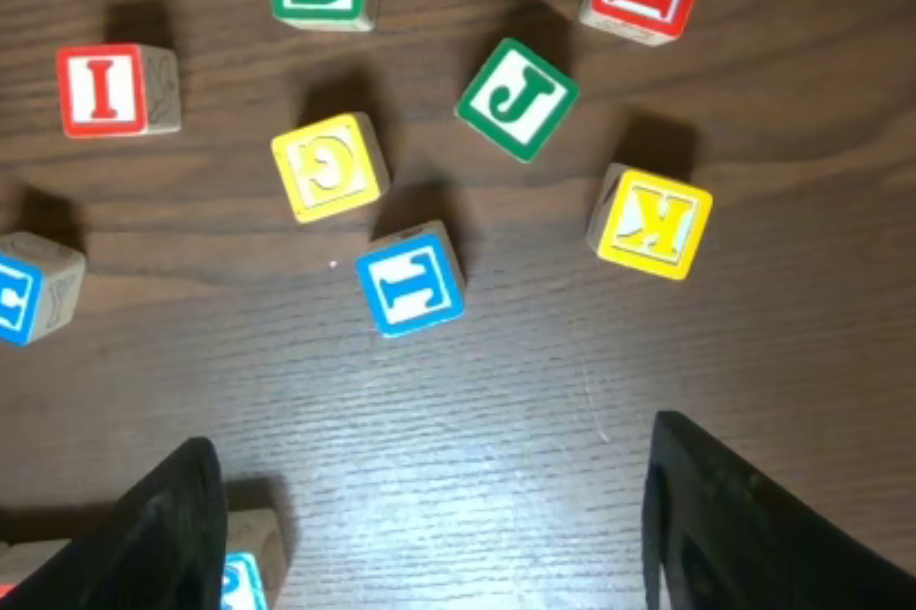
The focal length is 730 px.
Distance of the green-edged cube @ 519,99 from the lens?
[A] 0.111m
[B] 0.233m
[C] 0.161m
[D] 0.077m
B
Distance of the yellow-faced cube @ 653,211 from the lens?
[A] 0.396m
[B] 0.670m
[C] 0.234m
C
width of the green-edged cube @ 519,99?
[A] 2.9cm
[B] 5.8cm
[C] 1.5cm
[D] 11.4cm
A
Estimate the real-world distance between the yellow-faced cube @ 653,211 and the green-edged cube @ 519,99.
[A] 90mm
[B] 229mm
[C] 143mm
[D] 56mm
D
